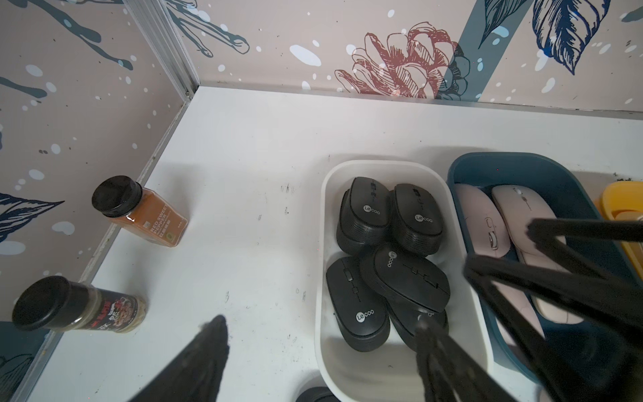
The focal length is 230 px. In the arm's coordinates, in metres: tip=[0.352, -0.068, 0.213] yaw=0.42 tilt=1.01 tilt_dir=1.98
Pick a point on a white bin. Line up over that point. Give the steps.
White bin: at (373, 376)
Spot straight below the gripper: (318, 334)
Error right in the image ≈ 0.061 m
Error up in the image ≈ -0.035 m
Image right, in the arm's axes = (cos(yaw), sin(yaw)) = (cos(0.42), sin(0.42)) = (0.913, 0.408)
Image up, in the arm's axes = (-sin(yaw), cos(yaw)) = (-0.408, 0.913)
Move = error right · image right + error up · image up = 0.061 · (0.913, 0.408) + (-0.035) · (-0.408, 0.913) = (0.070, -0.007) m
Target = tip + move = (0.352, -0.068) + (0.070, -0.007) = (0.422, -0.075) m
Distance to move = √(0.070² + (-0.007)²) = 0.070 m
Lined up to begin with (within 0.02 m)? 0.070 ≥ 0.02, so no
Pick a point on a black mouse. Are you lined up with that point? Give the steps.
Black mouse: at (416, 221)
Spot straight below the gripper: (318, 334)
Error right in the image ≈ 0.113 m
Error up in the image ≈ 0.106 m
Image right, in the arm's axes = (cos(yaw), sin(yaw)) = (cos(0.42), sin(0.42)) = (0.913, 0.408)
Image up, in the arm's axes = (-sin(yaw), cos(yaw)) = (-0.408, 0.913)
Move = error right · image right + error up · image up = 0.113 · (0.913, 0.408) + 0.106 · (-0.408, 0.913) = (0.060, 0.143) m
Target = tip + move = (0.352, -0.068) + (0.060, 0.143) = (0.412, 0.075) m
Distance to move = √(0.060² + 0.143²) = 0.155 m
Lined up (within 0.02 m)? 0.155 ≥ 0.02, so no
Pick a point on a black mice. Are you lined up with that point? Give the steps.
Black mice: at (360, 306)
Spot straight below the gripper: (318, 334)
Error right in the image ≈ 0.047 m
Error up in the image ≈ 0.027 m
Image right, in the arm's axes = (cos(yaw), sin(yaw)) = (cos(0.42), sin(0.42)) = (0.913, 0.408)
Image up, in the arm's axes = (-sin(yaw), cos(yaw)) = (-0.408, 0.913)
Move = error right · image right + error up · image up = 0.047 · (0.913, 0.408) + 0.027 · (-0.408, 0.913) = (0.032, 0.044) m
Target = tip + move = (0.352, -0.068) + (0.032, 0.044) = (0.384, -0.024) m
Distance to move = √(0.032² + 0.044²) = 0.054 m
Lined up (within 0.02 m)? 0.054 ≥ 0.02, so no
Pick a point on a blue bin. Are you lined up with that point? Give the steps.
Blue bin: at (586, 344)
Spot straight below the gripper: (318, 334)
Error right in the image ≈ 0.303 m
Error up in the image ≈ -0.007 m
Image right, in the arm's axes = (cos(yaw), sin(yaw)) = (cos(0.42), sin(0.42)) = (0.913, 0.408)
Image up, in the arm's axes = (-sin(yaw), cos(yaw)) = (-0.408, 0.913)
Move = error right · image right + error up · image up = 0.303 · (0.913, 0.408) + (-0.007) · (-0.408, 0.913) = (0.279, 0.117) m
Target = tip + move = (0.352, -0.068) + (0.279, 0.117) = (0.631, 0.049) m
Distance to move = √(0.279² + 0.117²) = 0.303 m
Lined up (within 0.02 m)? 0.303 ≥ 0.02, so no
